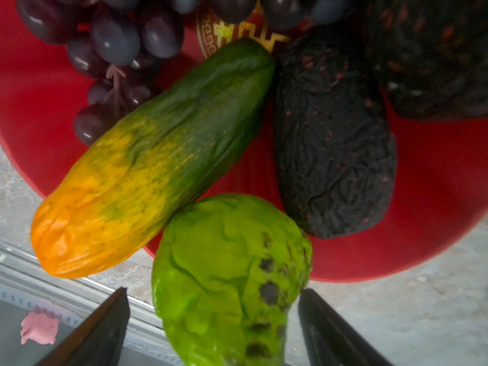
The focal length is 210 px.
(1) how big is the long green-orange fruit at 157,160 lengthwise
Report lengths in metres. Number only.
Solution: 0.117
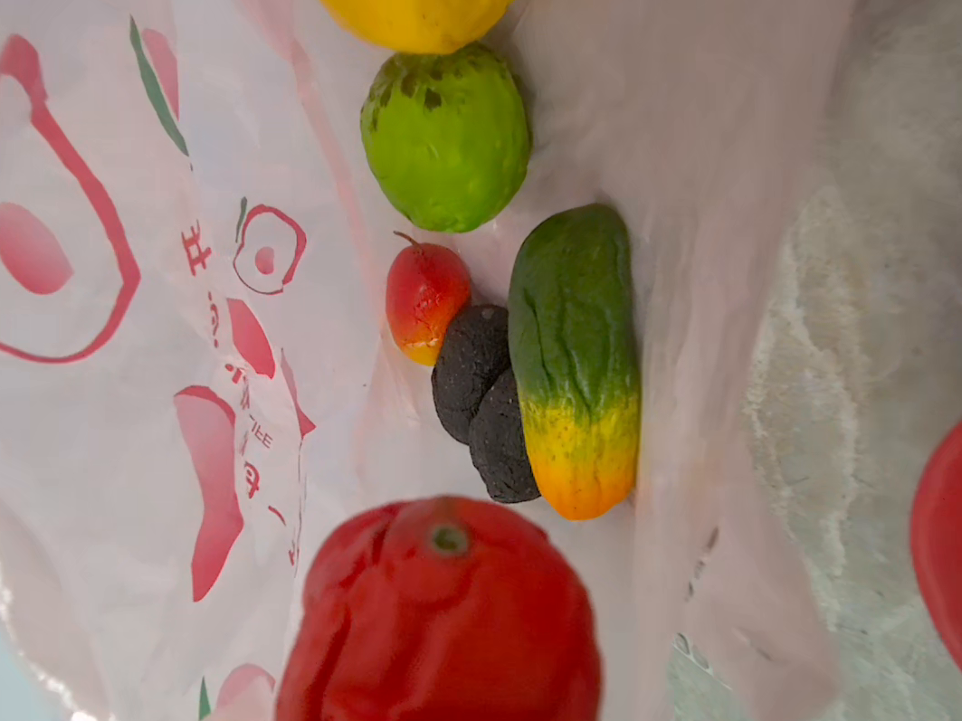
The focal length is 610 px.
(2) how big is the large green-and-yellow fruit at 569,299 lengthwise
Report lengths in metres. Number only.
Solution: 0.116
